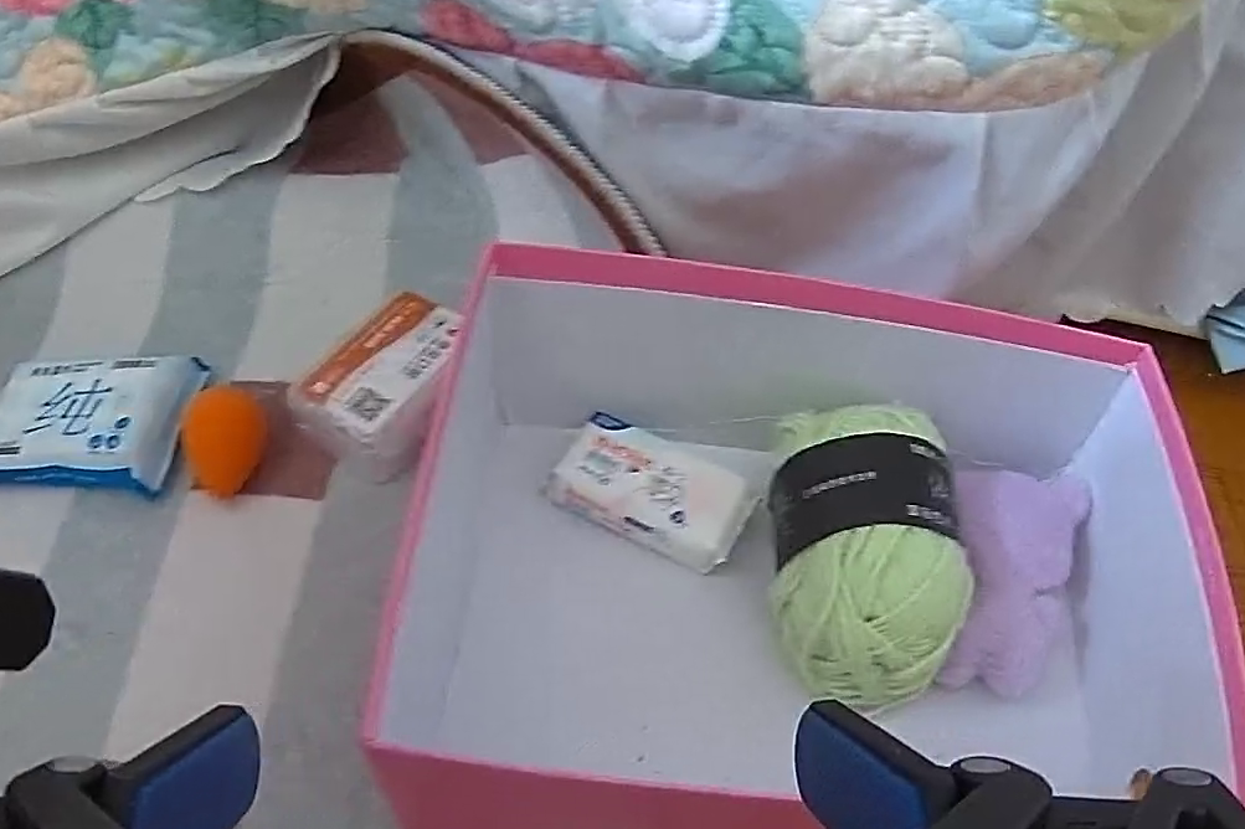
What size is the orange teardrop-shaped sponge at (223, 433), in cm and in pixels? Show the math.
Real span ≈ 4.9 cm
Edges: (205, 489), (239, 387)
Apparent span = √((239 - 205)² + (489 - 387)²) = 108 px
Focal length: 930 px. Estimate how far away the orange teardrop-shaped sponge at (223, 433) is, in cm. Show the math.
Distance = focal length · real span / apparent span = 930 · 4.9 / 108 = 42.2 cm
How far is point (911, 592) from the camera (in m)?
0.31
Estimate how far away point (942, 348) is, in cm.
35.0
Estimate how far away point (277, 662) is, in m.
0.38
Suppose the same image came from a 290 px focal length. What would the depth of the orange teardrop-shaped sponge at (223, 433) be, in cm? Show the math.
Distance = focal length · real span / apparent span = 290 · 4.9 / 108 = 13.2 cm
